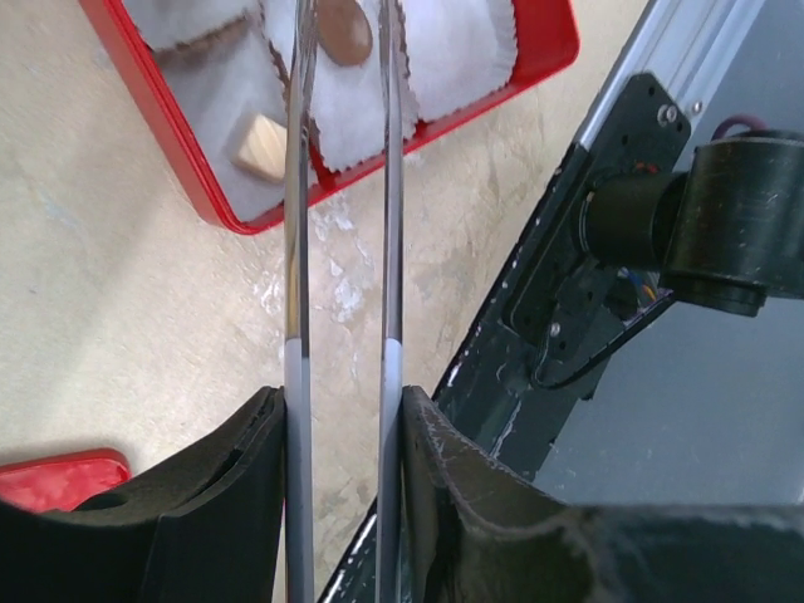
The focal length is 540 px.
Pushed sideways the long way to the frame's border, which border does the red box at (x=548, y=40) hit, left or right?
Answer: left
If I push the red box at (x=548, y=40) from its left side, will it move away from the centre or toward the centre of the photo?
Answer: away from the centre
